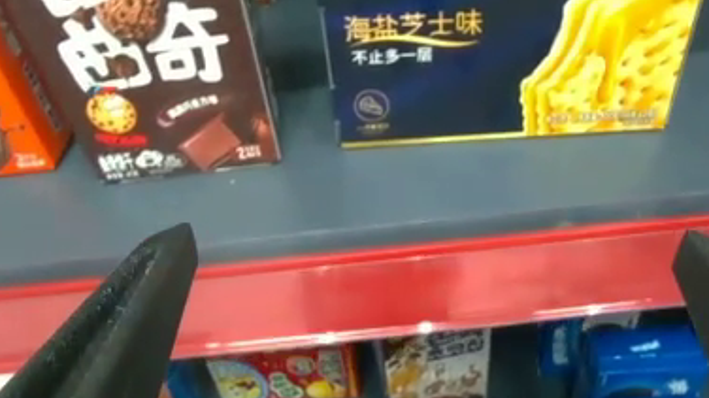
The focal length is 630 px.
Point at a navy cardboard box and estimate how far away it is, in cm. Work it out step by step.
Pixel: (511, 31)
Opposite edges: (325, 42), (689, 42)
Size in pixels = 689 - 325 = 364 px
True size ~ 15.9 cm
Depth = focal length * true size / size in pixels = 630 * 15.9 / 364 = 27.5 cm
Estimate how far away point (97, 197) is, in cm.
29.6
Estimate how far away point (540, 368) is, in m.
0.670
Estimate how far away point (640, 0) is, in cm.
25.9
